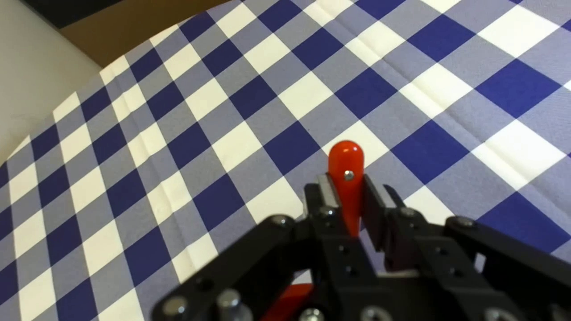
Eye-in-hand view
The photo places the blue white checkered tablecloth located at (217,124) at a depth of 370 mm.
